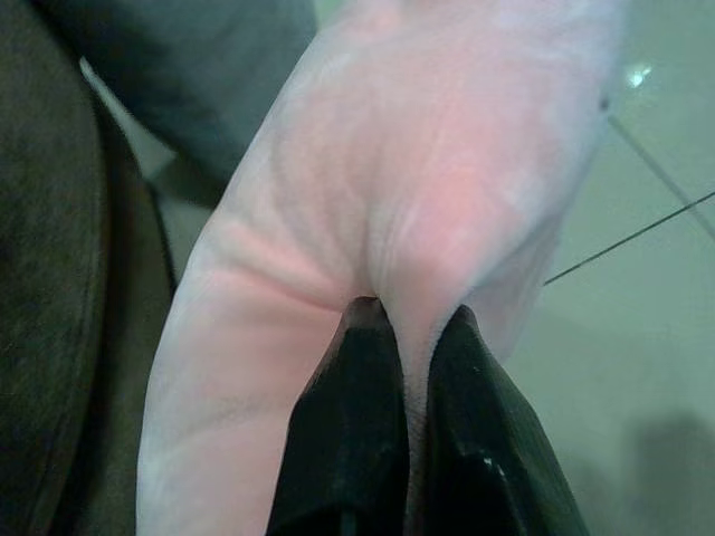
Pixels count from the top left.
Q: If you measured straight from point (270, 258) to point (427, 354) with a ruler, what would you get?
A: It comes to 6.1cm.
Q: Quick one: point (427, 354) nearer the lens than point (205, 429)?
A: yep
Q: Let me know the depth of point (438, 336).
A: Roughly 7.0cm.
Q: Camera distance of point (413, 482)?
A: The depth is 6.6cm.
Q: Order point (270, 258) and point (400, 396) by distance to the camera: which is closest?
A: Point (400, 396) sits closer.
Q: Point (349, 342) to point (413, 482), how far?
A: 2.2cm or so.
